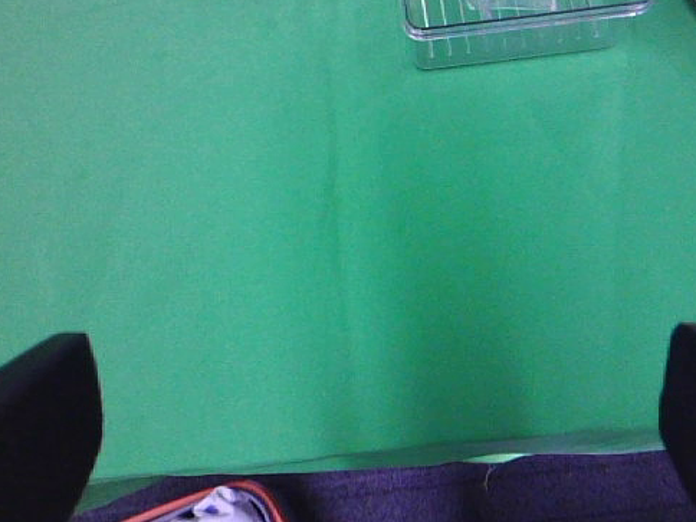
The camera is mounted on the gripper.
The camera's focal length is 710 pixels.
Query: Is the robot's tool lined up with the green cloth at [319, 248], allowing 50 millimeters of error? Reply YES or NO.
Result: NO
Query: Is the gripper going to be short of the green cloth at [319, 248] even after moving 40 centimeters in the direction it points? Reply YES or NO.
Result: NO
